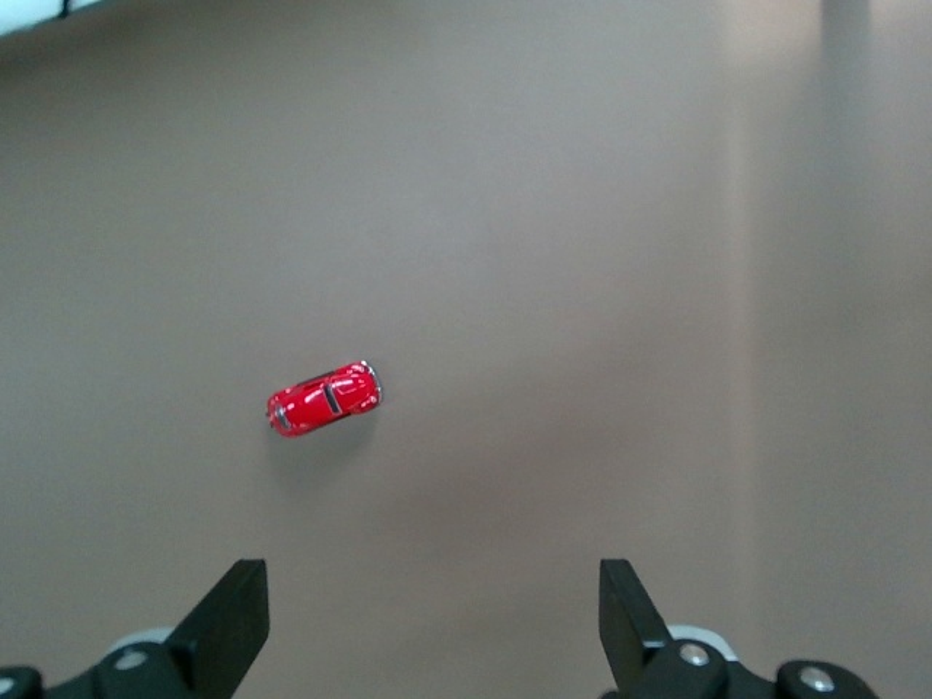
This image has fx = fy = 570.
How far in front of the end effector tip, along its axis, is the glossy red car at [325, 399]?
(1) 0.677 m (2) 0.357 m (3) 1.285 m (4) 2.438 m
2
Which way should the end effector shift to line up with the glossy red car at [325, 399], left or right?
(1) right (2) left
2
